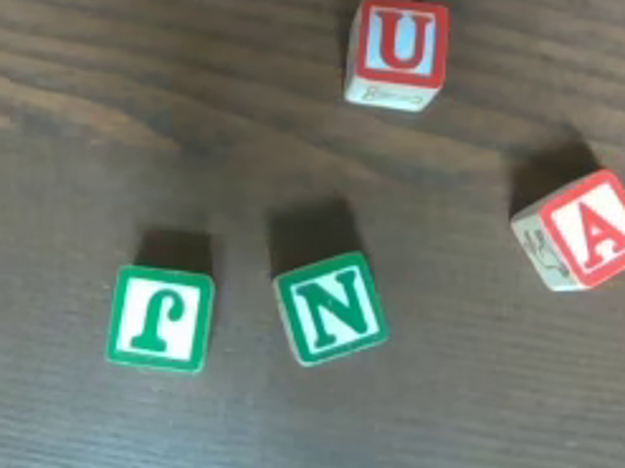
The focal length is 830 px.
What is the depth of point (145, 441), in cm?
27.5
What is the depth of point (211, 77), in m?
0.306
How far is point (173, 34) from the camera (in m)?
0.310
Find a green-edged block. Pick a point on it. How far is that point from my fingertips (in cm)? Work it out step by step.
Where the fingertips would meet: at (250, 411), depth ≈ 9.5 cm
Green-edged block: at (335, 320), depth ≈ 25.6 cm
Forward = object depth - fingertip depth = 25.6 - 9.5 = 16.1 cm
Right of the fingertips ≈ 2.5 cm
Down from the fingertips ≈ 2.8 cm
Straight-line distance = √(forward² + right² + down²) = √(16.1² + 2.5² + 2.8²) = 16.5 cm
